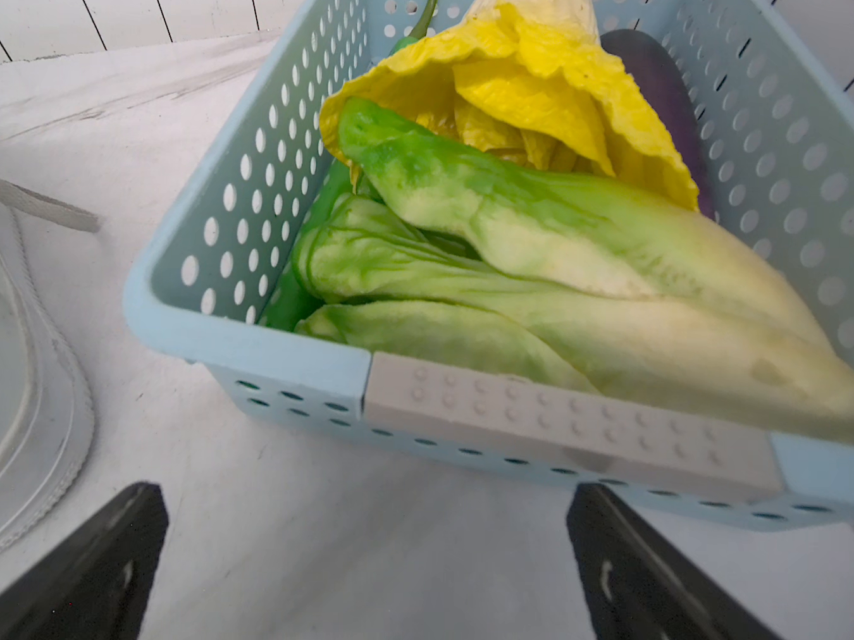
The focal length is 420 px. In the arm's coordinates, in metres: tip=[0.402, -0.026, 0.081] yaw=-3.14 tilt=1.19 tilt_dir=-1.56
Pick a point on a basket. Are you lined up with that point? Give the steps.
Basket: at (236, 198)
Spot straight below the gripper: (370, 557)
Error right in the picture ≈ -0.047 m
Error up in the picture ≈ 0.087 m
Picture right, in the arm's axes = (cos(yaw), sin(yaw)) = (cos(-3.14), sin(-3.14)) = (-1.000, -0.002)
Picture up, in the arm's axes = (-sin(yaw), cos(yaw)) = (0.002, -1.000)
Move = error right · picture right + error up · picture up = -0.047 · (-1.000, -0.002) + 0.087 · (0.002, -1.000) = (0.047, -0.087) m
New position = tip + move = (0.402, -0.026) + (0.047, -0.087) = (0.449, -0.113) m
Distance to move = √(0.047² + (-0.087)²) = 0.099 m
Lined up (within 0.02 m)? 0.099 ≥ 0.02, so no
